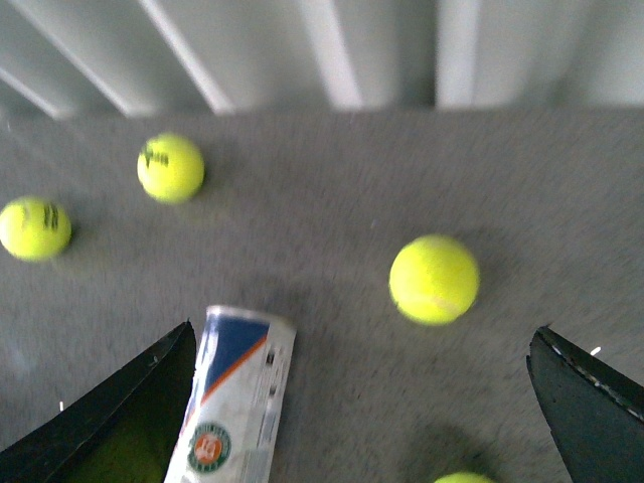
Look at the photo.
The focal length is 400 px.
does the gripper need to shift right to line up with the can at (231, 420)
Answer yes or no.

No

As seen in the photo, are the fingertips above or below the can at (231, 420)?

Above

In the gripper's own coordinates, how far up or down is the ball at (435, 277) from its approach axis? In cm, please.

down: 9.5

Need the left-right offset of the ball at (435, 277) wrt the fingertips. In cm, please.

right: 7.3

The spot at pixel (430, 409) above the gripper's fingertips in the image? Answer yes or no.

No

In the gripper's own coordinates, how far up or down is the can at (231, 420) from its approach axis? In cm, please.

down: 17.4

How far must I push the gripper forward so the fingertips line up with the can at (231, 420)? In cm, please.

10.4

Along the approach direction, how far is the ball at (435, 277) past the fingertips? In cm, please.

16.4

